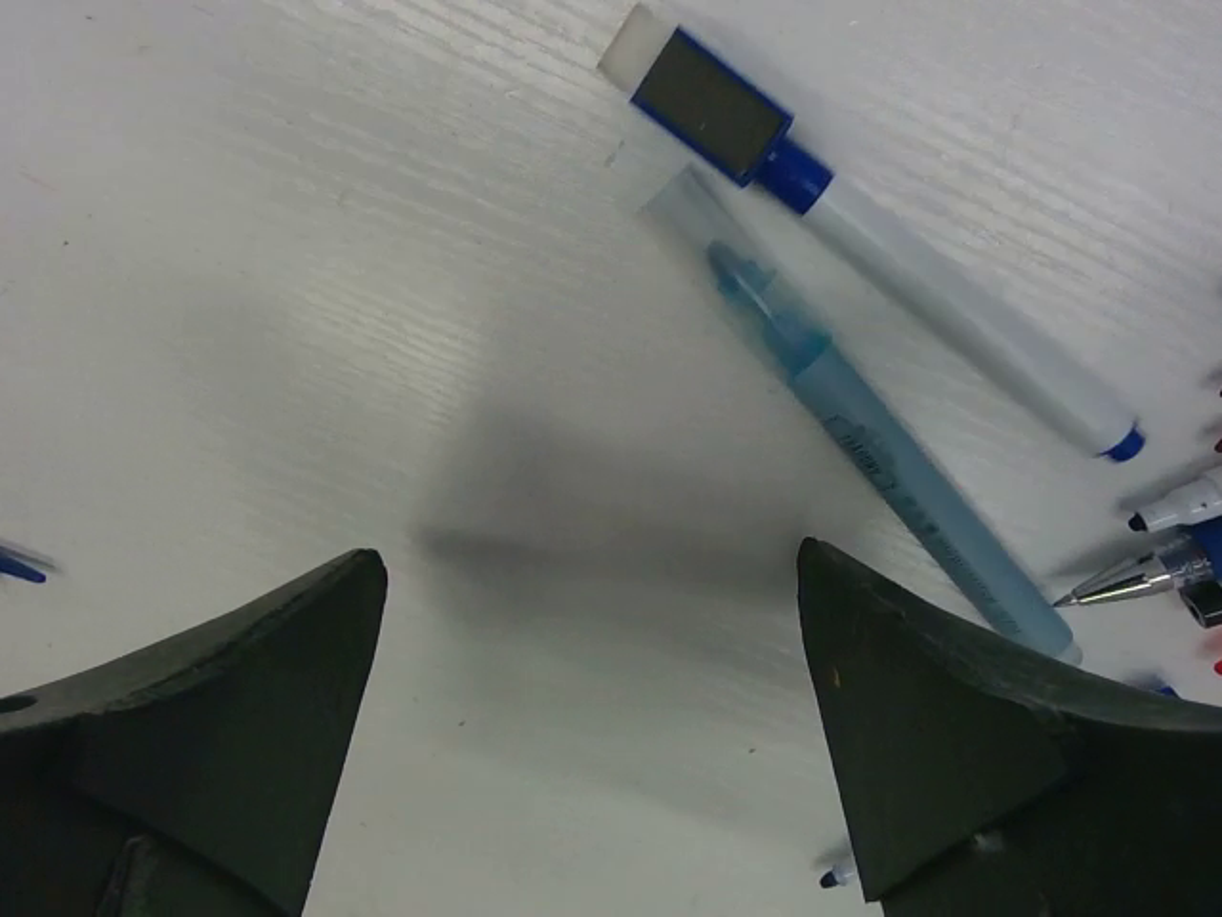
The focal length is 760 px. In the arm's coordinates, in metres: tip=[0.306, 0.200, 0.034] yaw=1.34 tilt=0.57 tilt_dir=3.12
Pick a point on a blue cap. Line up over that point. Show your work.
Blue cap: at (1135, 440)
Where the gripper would land: (594, 544)
Offset right in the image ≈ 0.099 m
Offset up in the image ≈ 0.026 m
Image right, in the arm's axes = (cos(yaw), sin(yaw)) = (cos(1.34), sin(1.34)) = (0.229, 0.973)
Image up, in the arm's axes = (-sin(yaw), cos(yaw)) = (-0.973, 0.229)
Move = offset right · image right + offset up · image up = 0.099 · (0.229, 0.973) + 0.026 · (-0.973, 0.229) = (-0.003, 0.102) m
Target = tip + move = (0.306, 0.200) + (-0.003, 0.102) = (0.303, 0.302) m
Distance to move = √((-0.003)² + 0.102²) = 0.102 m
Lined up before the move (within 0.02 m)? 0.102 ≥ 0.02, so no
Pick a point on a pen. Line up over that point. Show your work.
Pen: at (770, 314)
Where the gripper would land: (594, 544)
Offset right in the image ≈ 0.033 m
Offset up in the image ≈ 0.048 m
Image right, in the arm's axes = (cos(yaw), sin(yaw)) = (cos(1.34), sin(1.34)) = (0.229, 0.973)
Image up, in the arm's axes = (-sin(yaw), cos(yaw)) = (-0.973, 0.229)
Move = offset right · image right + offset up · image up = 0.033 · (0.229, 0.973) + 0.048 · (-0.973, 0.229) = (-0.039, 0.043) m
Target = tip + move = (0.306, 0.200) + (-0.039, 0.043) = (0.267, 0.243) m
Distance to move = √((-0.039)² + 0.043²) = 0.058 m
Lined up before the move (within 0.02 m)? 0.058 ≥ 0.02, so no
